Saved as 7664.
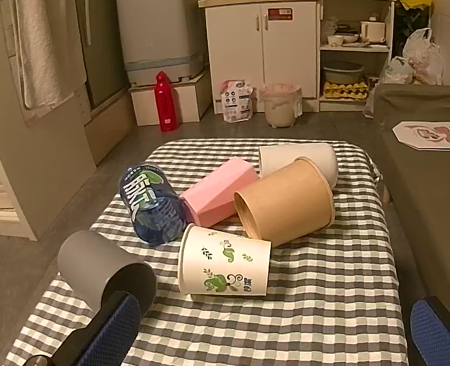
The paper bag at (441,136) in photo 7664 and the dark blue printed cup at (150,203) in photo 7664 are 105.8 centimetres apart.
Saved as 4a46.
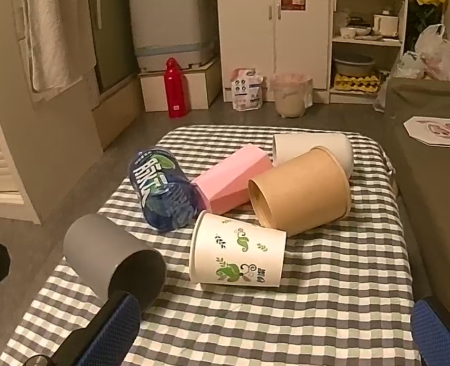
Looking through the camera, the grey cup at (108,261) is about 26.5 centimetres away.
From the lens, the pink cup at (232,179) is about 38.4 centimetres away.
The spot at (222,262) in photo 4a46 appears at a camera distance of 27.8 centimetres.
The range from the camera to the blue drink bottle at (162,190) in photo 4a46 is 35.4 centimetres.
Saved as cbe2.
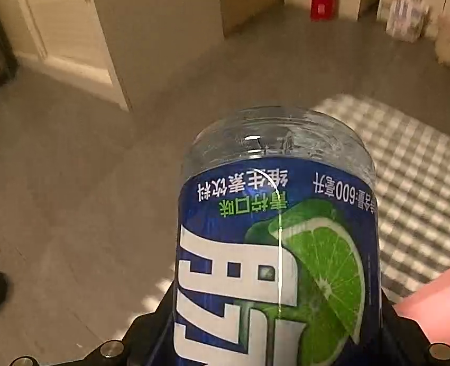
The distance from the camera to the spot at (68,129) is 120.3 centimetres.
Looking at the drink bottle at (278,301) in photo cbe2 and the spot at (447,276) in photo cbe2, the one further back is the spot at (447,276) in photo cbe2.
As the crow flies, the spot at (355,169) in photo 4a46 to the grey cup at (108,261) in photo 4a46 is 36.5 centimetres.
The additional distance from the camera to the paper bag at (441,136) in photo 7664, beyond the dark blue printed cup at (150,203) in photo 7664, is 60.3 centimetres.
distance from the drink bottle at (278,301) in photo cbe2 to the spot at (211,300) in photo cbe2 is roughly 1.7 centimetres
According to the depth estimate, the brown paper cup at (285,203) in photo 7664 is 33.2 centimetres from the camera.
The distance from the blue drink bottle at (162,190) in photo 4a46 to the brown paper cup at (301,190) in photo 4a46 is 14.9 centimetres.
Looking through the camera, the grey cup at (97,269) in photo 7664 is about 27.6 centimetres away.
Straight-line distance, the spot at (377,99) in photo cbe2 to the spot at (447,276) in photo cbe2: 110.5 centimetres.
